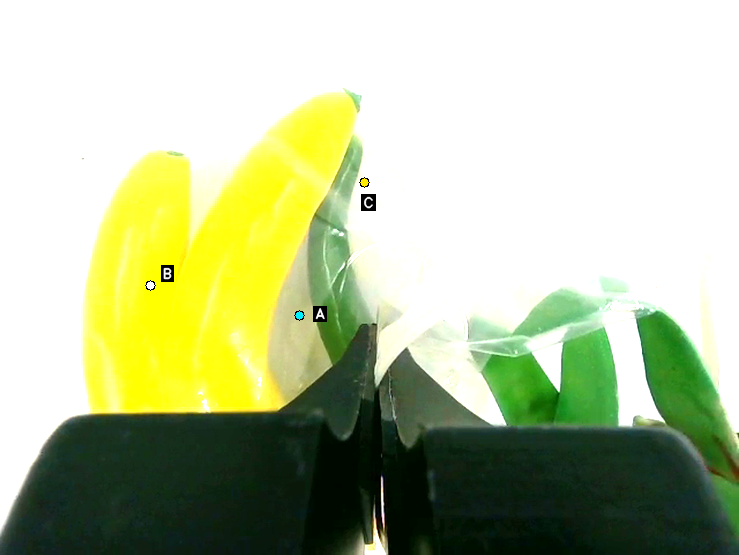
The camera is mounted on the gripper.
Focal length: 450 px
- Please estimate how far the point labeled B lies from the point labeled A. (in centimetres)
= 7.9
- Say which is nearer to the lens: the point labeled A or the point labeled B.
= point labeled B
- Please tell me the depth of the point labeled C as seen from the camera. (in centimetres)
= 25.1
